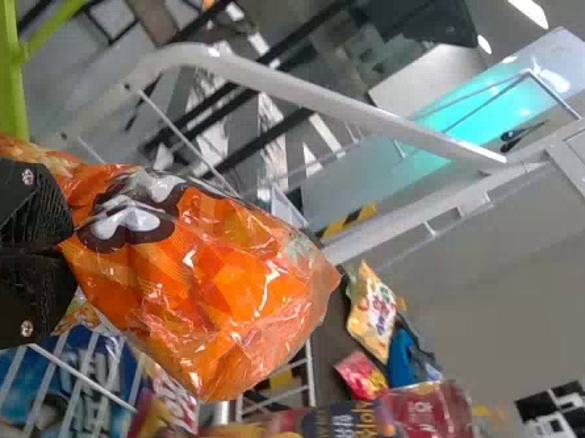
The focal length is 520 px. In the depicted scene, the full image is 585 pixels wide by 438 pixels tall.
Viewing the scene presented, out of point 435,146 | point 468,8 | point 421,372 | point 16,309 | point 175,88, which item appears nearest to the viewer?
point 16,309

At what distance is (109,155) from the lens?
2168 millimetres

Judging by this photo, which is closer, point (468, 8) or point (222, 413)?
point (222, 413)

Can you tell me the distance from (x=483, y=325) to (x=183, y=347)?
1916 millimetres

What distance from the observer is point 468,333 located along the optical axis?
190.0cm

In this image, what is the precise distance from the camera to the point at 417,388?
1.199 feet

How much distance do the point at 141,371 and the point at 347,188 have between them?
218.9 centimetres

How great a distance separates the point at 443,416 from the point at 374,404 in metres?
0.05

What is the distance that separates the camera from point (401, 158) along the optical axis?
2421 millimetres

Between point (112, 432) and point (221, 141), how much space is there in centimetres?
298.6

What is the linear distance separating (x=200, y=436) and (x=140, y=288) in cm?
23.2

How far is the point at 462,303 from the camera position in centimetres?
182.3

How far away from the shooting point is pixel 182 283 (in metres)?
0.13

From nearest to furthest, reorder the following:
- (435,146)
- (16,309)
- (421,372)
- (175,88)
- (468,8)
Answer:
(16,309)
(435,146)
(421,372)
(468,8)
(175,88)

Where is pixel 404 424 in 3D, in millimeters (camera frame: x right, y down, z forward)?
(72, 134, 335)

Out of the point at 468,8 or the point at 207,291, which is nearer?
the point at 207,291

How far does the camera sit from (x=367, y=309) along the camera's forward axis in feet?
4.76

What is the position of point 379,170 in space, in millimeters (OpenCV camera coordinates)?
(400, -224, 2477)

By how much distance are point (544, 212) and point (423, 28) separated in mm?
836

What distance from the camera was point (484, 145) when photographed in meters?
2.08

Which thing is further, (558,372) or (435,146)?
(558,372)

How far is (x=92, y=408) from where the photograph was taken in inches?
15.41

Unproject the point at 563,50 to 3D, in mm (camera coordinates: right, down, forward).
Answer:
(1113, -694, 2263)
